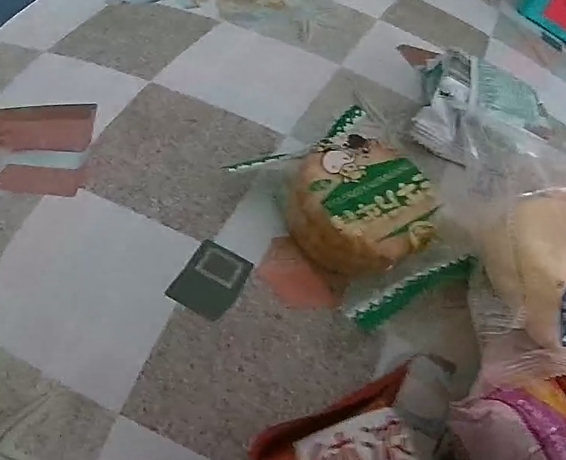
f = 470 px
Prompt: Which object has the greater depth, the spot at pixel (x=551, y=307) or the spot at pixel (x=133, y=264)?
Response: The spot at pixel (x=133, y=264)

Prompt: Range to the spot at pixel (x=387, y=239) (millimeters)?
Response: 142 millimeters

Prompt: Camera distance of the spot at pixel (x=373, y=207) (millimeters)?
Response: 149 millimeters

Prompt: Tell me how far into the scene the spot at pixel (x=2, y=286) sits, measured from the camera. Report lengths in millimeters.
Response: 136 millimeters

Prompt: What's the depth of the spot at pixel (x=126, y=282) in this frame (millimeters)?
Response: 144 millimeters

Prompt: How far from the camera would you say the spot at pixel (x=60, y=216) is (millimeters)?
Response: 153 millimeters

